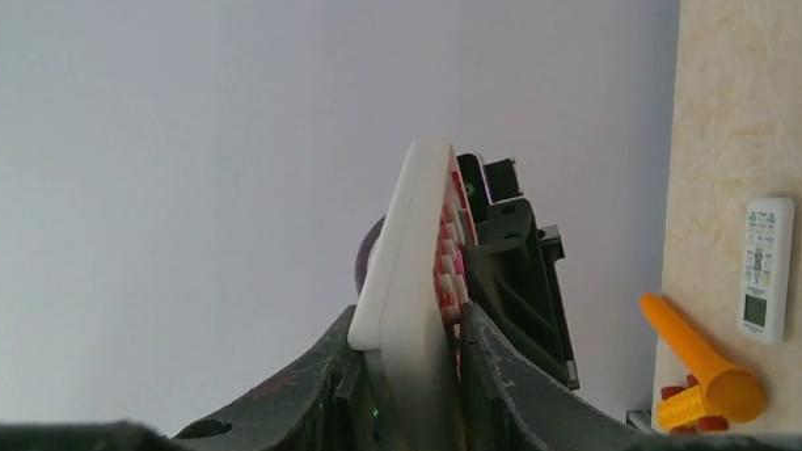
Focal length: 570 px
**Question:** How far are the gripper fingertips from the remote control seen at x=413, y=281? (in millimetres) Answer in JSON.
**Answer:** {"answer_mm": 24}

